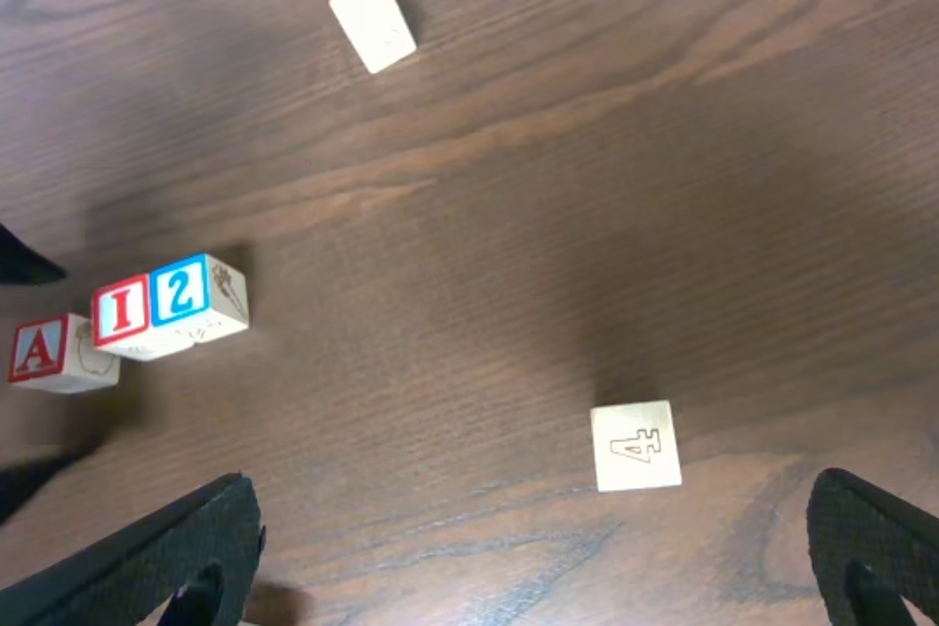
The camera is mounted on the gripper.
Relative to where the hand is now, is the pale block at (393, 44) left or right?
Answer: Left.
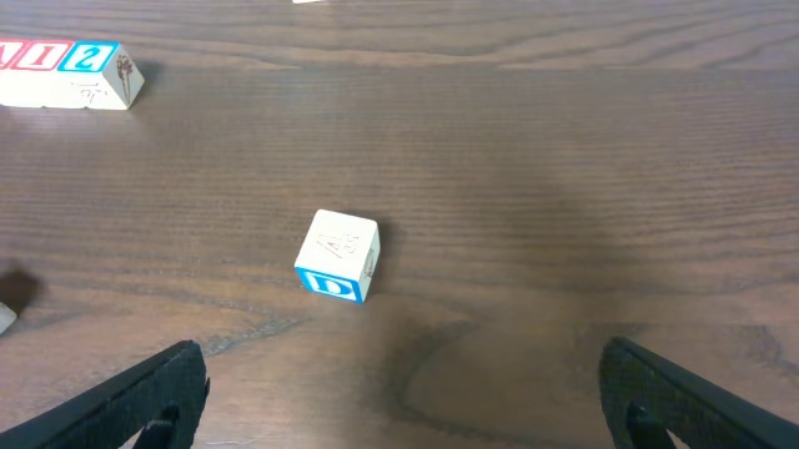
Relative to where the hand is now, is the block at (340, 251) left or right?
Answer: Left.
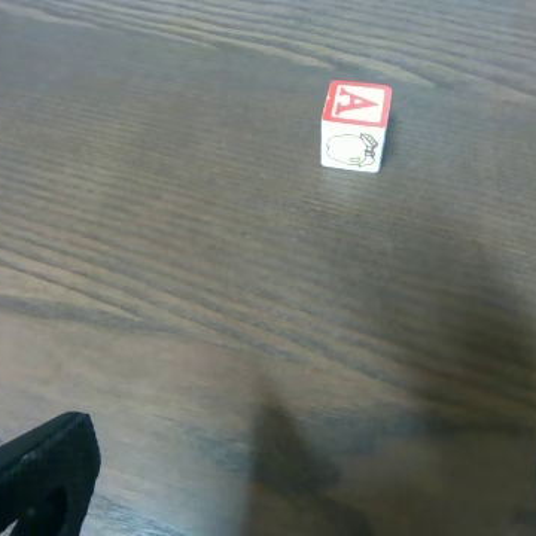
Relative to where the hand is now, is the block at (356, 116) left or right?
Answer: Right.
